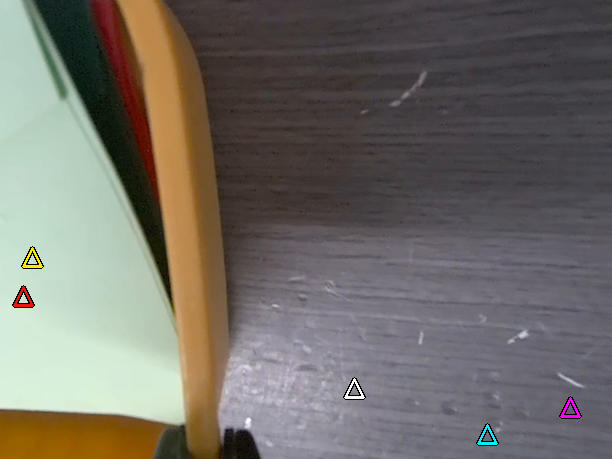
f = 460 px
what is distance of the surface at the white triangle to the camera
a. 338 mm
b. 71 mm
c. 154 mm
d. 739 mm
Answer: c. 154 mm
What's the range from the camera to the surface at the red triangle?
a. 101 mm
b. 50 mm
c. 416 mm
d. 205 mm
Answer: a. 101 mm
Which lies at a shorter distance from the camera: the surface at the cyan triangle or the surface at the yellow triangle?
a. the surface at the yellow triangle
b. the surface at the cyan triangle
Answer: a. the surface at the yellow triangle
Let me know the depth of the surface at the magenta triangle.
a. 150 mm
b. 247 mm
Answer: a. 150 mm
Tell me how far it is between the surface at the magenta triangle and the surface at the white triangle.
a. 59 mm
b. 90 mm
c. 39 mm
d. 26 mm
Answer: a. 59 mm
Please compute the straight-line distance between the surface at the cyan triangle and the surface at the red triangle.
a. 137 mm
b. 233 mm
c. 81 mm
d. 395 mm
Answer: a. 137 mm
